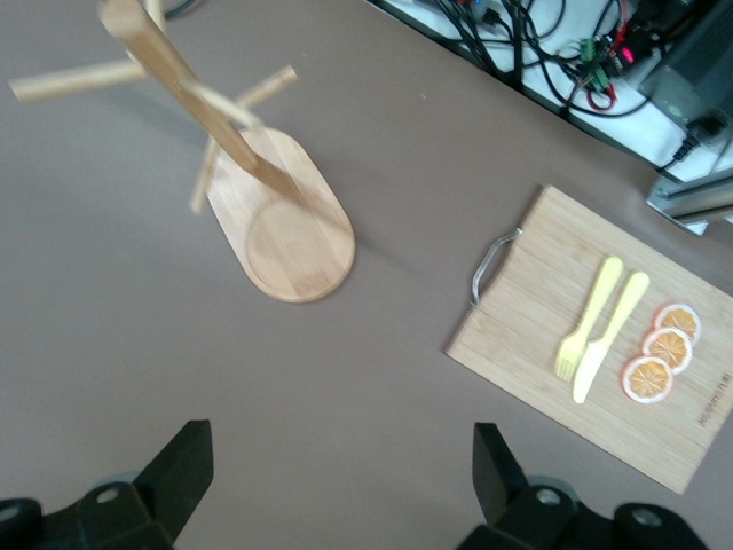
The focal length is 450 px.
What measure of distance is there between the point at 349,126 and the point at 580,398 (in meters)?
0.43

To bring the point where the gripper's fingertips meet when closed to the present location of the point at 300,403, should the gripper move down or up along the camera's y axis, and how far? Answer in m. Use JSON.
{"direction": "down", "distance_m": 0.087}

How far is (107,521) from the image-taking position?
9.4 cm

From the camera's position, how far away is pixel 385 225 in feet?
1.78

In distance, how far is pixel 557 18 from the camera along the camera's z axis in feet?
1.83

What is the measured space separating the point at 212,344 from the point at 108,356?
0.13 metres

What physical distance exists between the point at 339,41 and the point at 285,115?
11.4cm

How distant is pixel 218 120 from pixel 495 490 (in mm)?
373

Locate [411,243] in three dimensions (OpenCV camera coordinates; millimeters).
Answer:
(51, -44, 543)

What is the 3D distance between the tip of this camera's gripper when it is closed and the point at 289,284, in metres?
0.38

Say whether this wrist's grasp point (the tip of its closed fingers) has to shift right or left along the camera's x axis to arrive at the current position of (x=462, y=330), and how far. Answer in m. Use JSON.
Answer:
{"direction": "right", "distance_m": 0.119}

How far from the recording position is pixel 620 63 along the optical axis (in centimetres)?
53.4

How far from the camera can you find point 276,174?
20.90 inches

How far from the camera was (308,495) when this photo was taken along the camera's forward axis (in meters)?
0.53

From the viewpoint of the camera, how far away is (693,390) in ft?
1.74

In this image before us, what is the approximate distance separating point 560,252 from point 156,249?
487mm

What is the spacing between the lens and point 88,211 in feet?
1.76

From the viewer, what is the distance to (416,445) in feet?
1.76

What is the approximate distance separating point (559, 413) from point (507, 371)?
8.1 cm

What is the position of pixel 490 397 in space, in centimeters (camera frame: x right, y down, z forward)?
(14.7, 14.3, 54.1)

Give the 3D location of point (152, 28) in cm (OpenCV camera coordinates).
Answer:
(-12.9, -15.0, 26.2)

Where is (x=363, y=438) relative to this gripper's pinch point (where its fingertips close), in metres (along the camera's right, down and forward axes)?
(0.002, 0.129, 0.371)
